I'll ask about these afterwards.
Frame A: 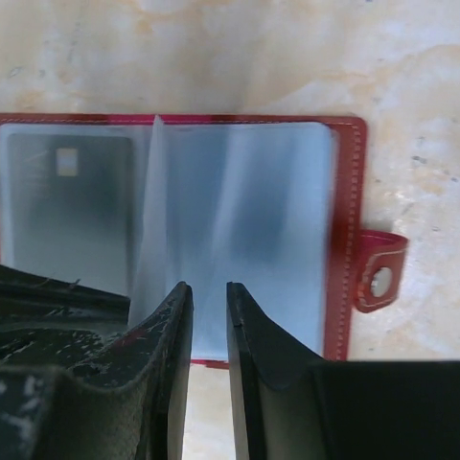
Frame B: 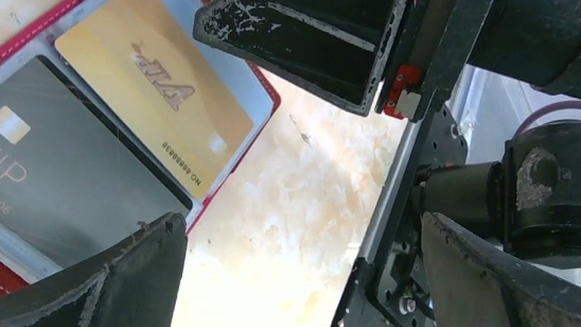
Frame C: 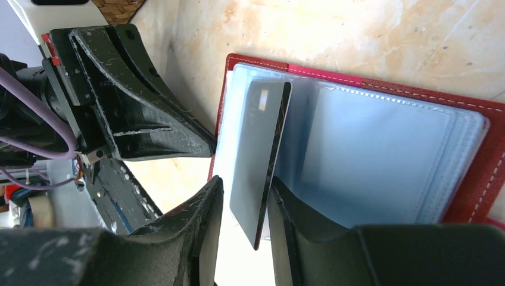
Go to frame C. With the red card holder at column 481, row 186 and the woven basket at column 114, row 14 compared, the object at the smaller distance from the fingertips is the red card holder.
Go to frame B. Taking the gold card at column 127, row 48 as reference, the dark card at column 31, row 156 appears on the left side in the photo.
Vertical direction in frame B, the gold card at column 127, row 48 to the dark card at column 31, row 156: down.
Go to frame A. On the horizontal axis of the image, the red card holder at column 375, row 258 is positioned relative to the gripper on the right.
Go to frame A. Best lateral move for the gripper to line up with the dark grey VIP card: left.
